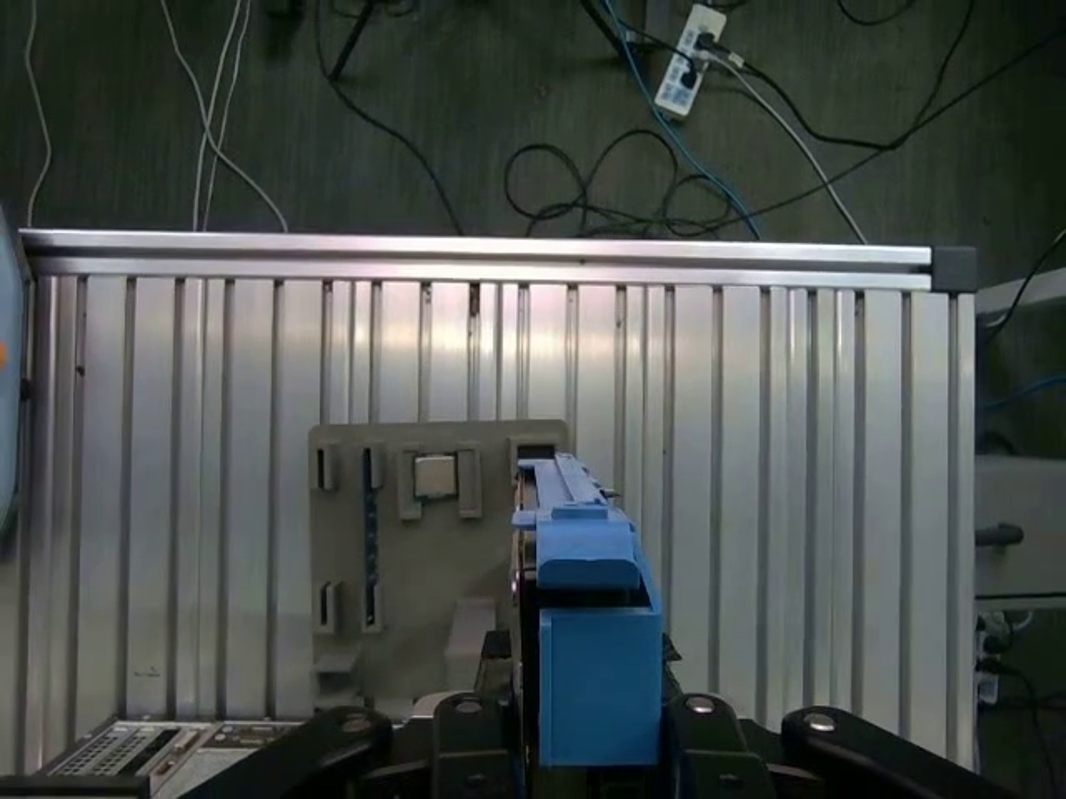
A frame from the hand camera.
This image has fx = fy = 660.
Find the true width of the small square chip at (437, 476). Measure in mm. 32 mm
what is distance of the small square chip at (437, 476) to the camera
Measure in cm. 52.0 cm
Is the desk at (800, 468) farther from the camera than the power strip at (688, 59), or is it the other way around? The power strip
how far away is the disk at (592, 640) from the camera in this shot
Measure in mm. 112 mm
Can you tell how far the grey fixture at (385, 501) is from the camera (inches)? 20.6 in
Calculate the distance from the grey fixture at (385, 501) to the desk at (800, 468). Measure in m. 0.338 m
